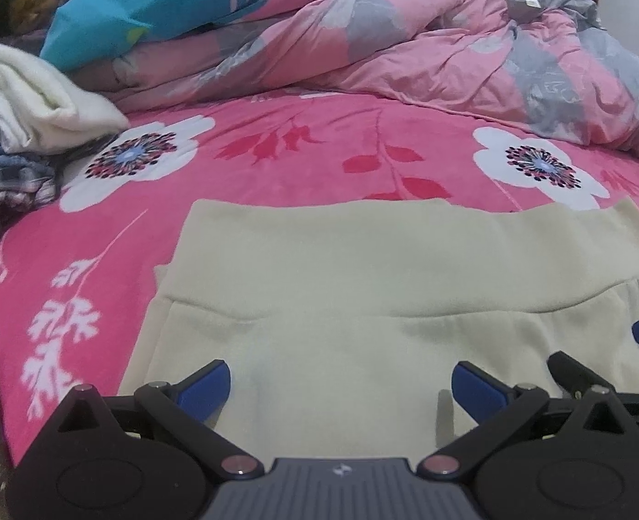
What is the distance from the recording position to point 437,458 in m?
0.057

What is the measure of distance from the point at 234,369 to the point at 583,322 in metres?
0.224

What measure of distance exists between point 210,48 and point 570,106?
2.214ft

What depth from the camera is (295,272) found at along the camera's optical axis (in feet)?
0.645

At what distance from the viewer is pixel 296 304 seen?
7.13 inches

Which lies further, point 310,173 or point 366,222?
point 310,173

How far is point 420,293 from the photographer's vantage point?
0.187 meters

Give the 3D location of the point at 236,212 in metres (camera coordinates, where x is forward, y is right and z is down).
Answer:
(0.229, -0.057, -0.033)

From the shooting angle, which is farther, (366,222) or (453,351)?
(366,222)

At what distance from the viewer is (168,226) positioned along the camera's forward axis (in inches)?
11.10

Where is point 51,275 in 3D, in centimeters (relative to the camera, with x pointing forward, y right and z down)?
(23.2, -23.7, 0.8)

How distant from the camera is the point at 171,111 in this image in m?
0.530

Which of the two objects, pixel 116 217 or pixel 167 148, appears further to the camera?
pixel 167 148

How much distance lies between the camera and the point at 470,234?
8.55 inches

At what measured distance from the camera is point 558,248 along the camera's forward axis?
0.211 metres

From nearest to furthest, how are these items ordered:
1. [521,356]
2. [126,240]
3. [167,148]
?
[521,356] < [126,240] < [167,148]

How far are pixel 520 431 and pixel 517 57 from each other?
2.534ft

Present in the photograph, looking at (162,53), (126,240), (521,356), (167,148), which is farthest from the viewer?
(162,53)

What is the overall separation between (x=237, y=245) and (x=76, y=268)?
0.161 meters

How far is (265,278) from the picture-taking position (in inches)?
7.59

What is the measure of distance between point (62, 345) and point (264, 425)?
157mm

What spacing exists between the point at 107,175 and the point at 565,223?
501 millimetres

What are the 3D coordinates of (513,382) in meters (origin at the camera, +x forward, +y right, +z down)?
(0.159, 0.108, 0.067)
